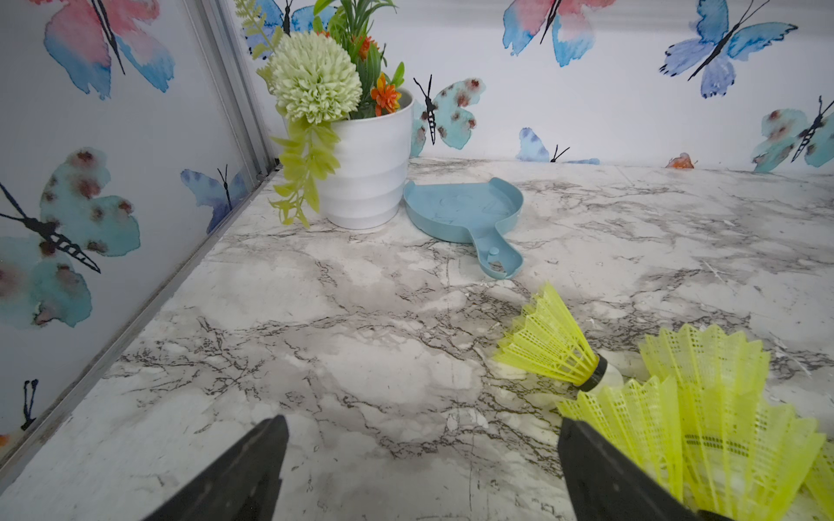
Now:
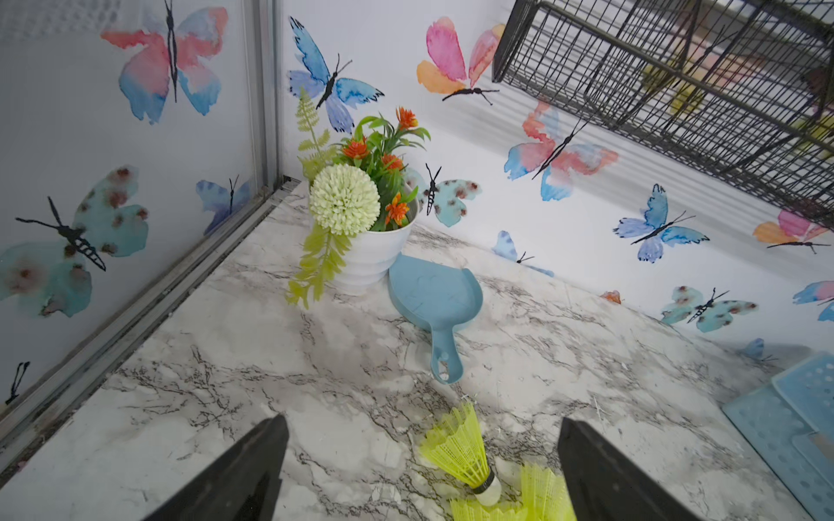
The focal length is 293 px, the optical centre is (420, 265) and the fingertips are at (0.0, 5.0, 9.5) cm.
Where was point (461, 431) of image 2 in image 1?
[542, 307]
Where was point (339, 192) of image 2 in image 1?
[300, 58]
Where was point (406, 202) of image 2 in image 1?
[395, 87]
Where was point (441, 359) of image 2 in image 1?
[491, 259]
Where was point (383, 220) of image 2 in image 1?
[372, 110]
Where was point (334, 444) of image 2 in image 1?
[383, 379]
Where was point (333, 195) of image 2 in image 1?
[295, 65]
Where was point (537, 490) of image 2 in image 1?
[676, 359]
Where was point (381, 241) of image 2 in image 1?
[376, 136]
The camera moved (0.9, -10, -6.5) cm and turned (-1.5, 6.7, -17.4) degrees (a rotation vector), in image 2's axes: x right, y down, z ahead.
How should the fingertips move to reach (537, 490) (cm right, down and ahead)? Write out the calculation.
In image 1: (676, 359)
Lens distortion: small, but non-square pixels can throw off triangulation
Depth by eye ≈ 26.7 cm
Right of the camera ≈ 10.7 cm
Down from the camera ≈ 19.3 cm
From the fingertips = (right, down, depth) − fingertips = (10.7, 19.3, 26.7) − (0.0, 5.0, 9.5) = (10.7, 14.3, 17.2) cm
Between the fingers? no
